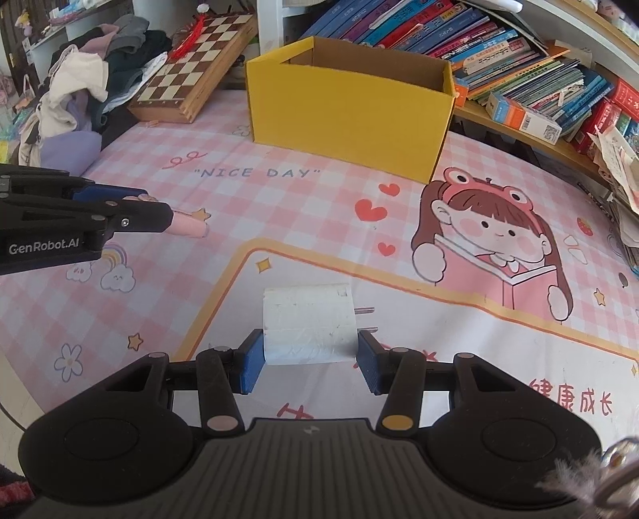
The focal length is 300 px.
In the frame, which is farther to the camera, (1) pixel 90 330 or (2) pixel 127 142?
(2) pixel 127 142

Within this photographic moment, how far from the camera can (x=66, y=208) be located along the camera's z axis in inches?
3.81

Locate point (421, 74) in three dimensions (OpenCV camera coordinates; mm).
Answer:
(181, -311, 386)

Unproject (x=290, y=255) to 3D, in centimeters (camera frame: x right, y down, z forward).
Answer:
(-1.8, -0.9, 26.5)

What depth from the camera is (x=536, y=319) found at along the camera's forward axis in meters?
0.224

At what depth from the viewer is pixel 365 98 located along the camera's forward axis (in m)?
0.274

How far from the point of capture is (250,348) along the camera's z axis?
11.7 cm

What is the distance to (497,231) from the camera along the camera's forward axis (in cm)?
29.0

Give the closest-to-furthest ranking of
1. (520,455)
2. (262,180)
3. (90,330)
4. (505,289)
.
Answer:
(520,455), (90,330), (505,289), (262,180)

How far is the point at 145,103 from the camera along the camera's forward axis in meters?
0.404

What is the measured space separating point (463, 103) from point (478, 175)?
0.165 m

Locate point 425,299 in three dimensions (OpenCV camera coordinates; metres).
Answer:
(0.097, 0.028, 0.238)

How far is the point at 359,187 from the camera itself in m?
0.324

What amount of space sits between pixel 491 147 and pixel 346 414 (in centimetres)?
47.8

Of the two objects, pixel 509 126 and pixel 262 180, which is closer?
pixel 262 180

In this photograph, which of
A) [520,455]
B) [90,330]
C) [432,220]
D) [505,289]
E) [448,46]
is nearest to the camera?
[520,455]

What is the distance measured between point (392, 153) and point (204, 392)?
0.320 metres

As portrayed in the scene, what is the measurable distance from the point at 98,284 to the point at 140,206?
0.512 ft

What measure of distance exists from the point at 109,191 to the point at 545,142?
2.046 feet

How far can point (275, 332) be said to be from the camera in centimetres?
14.3

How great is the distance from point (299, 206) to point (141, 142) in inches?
12.43

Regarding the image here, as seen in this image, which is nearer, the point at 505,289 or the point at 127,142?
the point at 505,289

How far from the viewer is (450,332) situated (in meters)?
0.220
